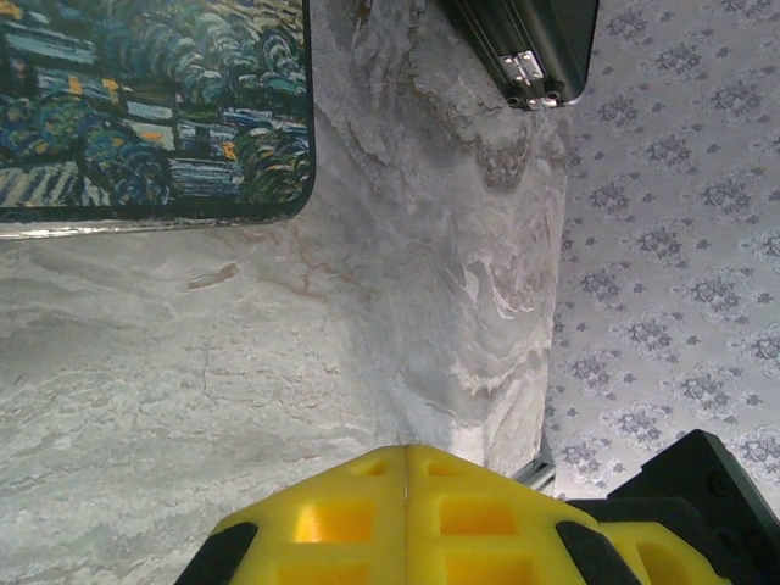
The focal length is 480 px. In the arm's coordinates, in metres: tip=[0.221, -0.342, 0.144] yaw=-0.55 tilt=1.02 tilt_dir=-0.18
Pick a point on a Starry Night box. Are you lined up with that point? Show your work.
Starry Night box: at (155, 115)
Spot straight below the gripper: (92, 368)
Offset right in the image: about -0.021 m, after correcting for the viewing angle (in raw pixels, the point is right of the landing spot)
Offset up in the image: about 0.069 m
Image right, in the arm's axes = (cos(yaw), sin(yaw)) = (cos(-0.55), sin(-0.55)) = (0.853, -0.523)
Image up, in the arm's axes = (-sin(yaw), cos(yaw)) = (0.523, 0.853)
Move = offset right * image right + offset up * image up = -0.021 * (0.853, -0.523) + 0.069 * (0.523, 0.853) = (0.018, 0.070) m
Target = tip + move = (0.221, -0.342) + (0.018, 0.070) = (0.239, -0.272) m
Distance to move = sqrt(0.018^2 + 0.070^2) = 0.072 m
Lined up (within 0.02 m)? 0.072 >= 0.02, so no
